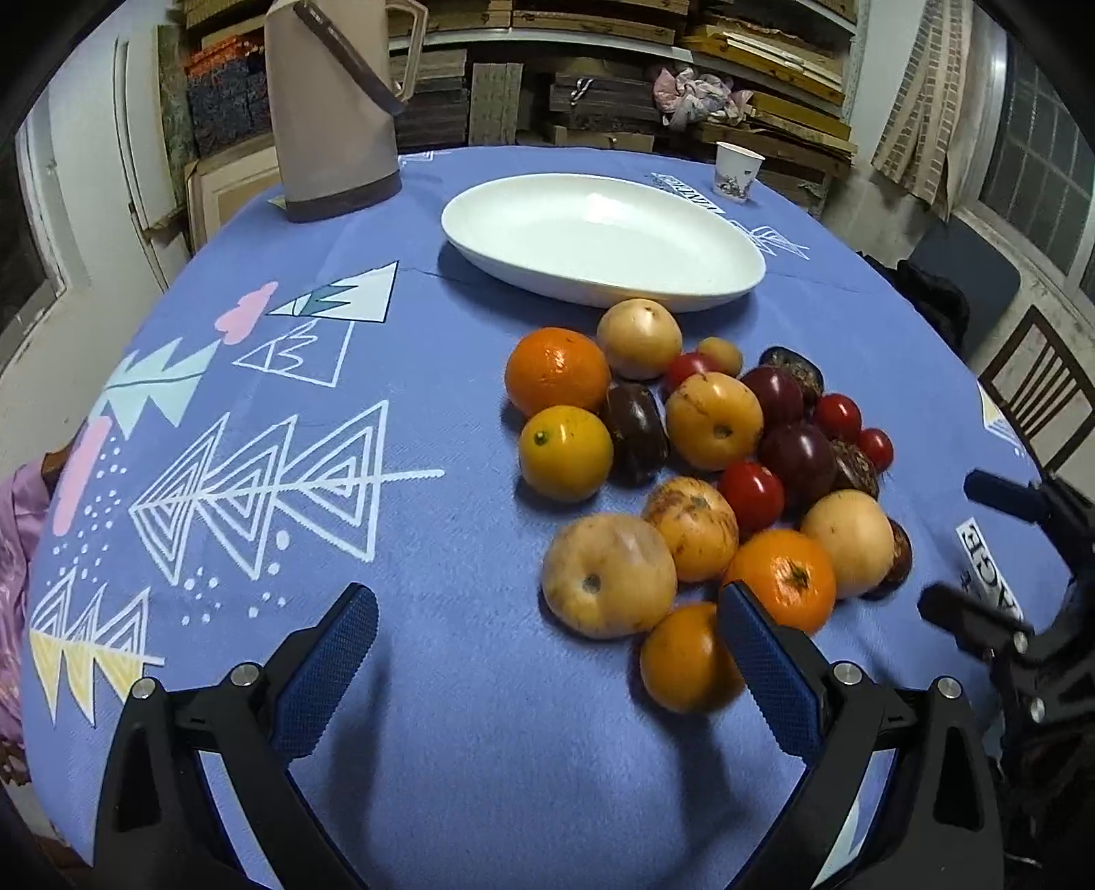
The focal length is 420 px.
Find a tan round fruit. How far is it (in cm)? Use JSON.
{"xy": [610, 573], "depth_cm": 12.3}
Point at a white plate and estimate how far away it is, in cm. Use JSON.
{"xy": [564, 236], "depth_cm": 32.0}
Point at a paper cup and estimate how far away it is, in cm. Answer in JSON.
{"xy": [736, 165], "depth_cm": 43.8}
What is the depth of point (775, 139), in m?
1.00
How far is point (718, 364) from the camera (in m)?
0.21
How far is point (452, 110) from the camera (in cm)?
97.8
